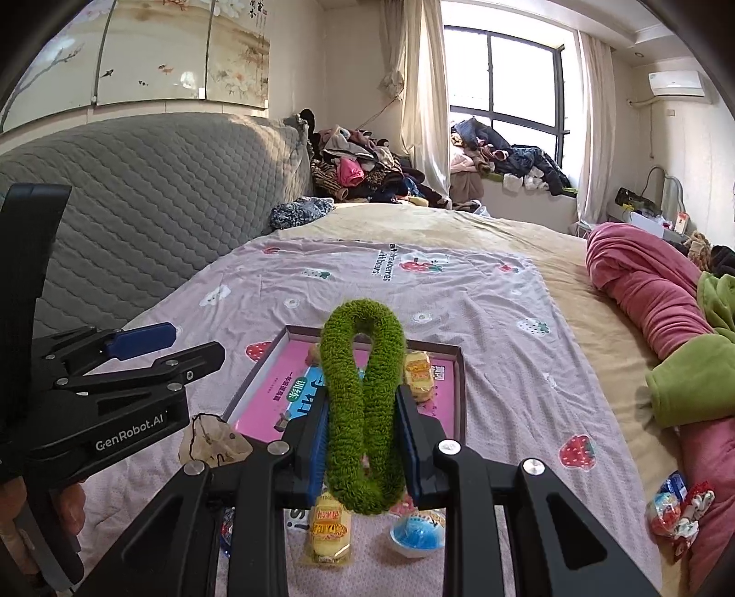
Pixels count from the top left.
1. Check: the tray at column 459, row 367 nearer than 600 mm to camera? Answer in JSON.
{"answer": true}
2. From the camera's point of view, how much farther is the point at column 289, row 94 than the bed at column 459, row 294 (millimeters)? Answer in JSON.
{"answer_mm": 927}
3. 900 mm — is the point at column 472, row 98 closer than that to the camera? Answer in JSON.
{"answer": false}
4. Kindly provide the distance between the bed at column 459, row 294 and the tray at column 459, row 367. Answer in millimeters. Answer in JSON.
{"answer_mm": 243}
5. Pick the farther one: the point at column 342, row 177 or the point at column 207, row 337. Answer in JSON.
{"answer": "point at column 342, row 177"}
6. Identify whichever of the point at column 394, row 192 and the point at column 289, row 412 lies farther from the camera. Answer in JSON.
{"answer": "point at column 394, row 192"}
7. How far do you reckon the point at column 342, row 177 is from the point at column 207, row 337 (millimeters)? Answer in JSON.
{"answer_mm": 1449}
